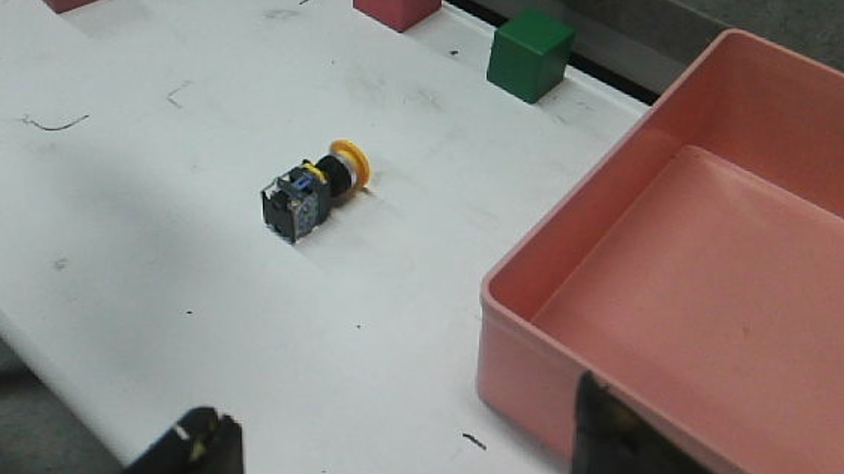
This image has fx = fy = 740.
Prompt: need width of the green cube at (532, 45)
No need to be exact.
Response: about 7 centimeters

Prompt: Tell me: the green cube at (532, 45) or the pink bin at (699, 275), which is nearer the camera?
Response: the pink bin

